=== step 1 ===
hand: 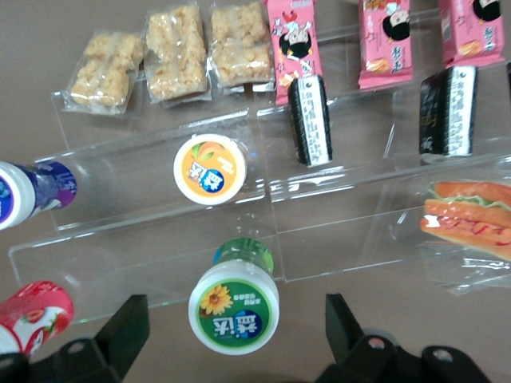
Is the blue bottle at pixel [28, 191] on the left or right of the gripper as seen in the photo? Easy: left.
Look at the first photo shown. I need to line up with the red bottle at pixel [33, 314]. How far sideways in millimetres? Should be 162mm to the left.
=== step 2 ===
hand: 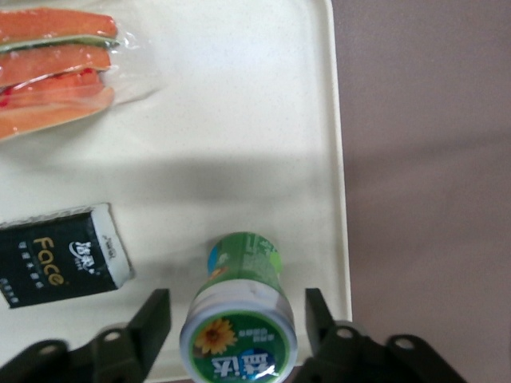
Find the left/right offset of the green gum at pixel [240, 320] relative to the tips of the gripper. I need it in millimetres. Should be 2mm to the right.
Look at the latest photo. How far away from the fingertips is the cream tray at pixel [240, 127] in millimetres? 102mm.
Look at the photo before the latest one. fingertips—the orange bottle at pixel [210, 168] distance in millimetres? Close to 111mm.
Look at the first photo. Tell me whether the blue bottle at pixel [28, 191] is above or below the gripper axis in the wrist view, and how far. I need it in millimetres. Moving 41mm up aligns it.
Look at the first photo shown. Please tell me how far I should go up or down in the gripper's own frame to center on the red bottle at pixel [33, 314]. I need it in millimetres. Approximately 49mm down.
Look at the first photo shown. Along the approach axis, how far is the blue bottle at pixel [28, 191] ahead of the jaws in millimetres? 97mm from the fingertips.
